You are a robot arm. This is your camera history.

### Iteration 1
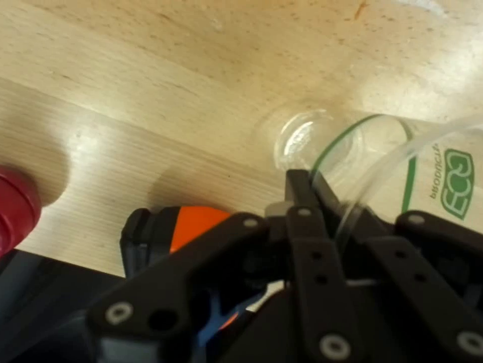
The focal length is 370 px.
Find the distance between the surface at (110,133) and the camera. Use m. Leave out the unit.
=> 0.240
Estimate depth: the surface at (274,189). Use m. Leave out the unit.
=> 0.260
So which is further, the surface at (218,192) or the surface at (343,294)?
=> surface at (218,192)
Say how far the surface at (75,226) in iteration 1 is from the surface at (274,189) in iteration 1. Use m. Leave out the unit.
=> 0.151

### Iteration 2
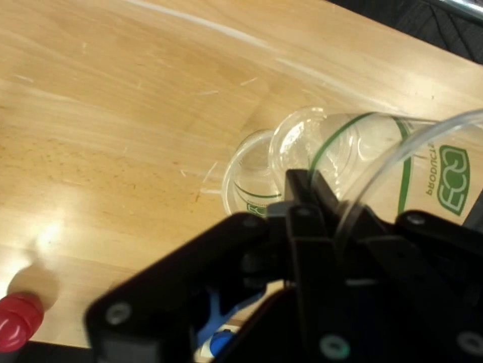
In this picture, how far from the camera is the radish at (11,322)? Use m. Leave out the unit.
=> 0.367

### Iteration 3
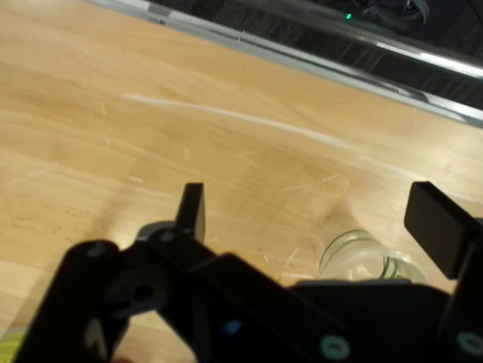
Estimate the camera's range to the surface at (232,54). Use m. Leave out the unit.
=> 0.368
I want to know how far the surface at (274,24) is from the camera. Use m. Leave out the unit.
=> 0.404
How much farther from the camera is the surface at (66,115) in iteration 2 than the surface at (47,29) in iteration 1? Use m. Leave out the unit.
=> 0.145
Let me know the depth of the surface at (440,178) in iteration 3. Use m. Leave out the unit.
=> 0.381
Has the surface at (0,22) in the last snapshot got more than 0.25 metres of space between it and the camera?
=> Yes.
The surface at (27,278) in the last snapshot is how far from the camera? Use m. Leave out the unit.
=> 0.422
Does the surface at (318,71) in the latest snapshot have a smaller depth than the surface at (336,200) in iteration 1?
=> No.
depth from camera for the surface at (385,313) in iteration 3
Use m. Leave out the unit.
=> 0.082
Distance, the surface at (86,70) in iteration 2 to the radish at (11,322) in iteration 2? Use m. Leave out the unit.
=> 0.256
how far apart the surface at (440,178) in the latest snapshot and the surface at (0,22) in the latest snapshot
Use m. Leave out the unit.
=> 0.471
